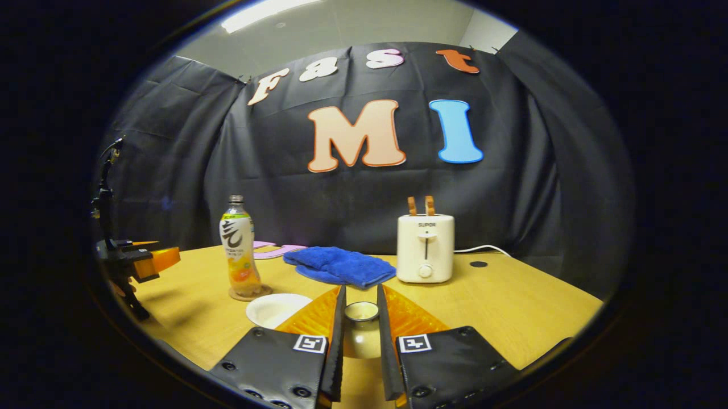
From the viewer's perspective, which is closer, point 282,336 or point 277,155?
point 282,336

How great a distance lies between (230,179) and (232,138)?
0.310 metres

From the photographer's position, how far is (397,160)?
2.105 ft

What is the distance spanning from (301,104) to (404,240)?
85.1cm

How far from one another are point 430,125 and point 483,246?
22.16 inches

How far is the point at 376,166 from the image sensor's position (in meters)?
0.663

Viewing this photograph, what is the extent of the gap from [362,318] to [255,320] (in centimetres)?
13.4

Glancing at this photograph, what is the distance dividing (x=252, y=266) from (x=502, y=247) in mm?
810

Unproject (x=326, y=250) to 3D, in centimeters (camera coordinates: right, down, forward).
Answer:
(-11.5, 14.9, 54.4)

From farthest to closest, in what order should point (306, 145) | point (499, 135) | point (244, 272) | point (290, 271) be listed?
point (306, 145) → point (499, 135) → point (290, 271) → point (244, 272)

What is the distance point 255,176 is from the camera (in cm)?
82.0

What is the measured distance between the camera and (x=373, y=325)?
0.101 m

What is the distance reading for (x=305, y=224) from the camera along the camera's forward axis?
777 millimetres

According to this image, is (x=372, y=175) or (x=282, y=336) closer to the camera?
(x=282, y=336)

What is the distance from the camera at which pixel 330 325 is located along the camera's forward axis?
8.2cm

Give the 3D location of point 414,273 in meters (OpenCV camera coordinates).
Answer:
(0.118, 0.169, 0.381)

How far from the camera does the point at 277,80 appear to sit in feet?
2.590

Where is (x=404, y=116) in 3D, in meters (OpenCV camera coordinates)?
(0.162, -0.414, 0.616)

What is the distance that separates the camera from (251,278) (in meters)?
0.276

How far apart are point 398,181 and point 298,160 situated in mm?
449

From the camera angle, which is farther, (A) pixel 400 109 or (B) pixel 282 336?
(A) pixel 400 109

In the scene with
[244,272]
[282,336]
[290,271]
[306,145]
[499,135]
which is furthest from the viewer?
[306,145]

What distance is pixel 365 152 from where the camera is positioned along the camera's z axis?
0.663 m
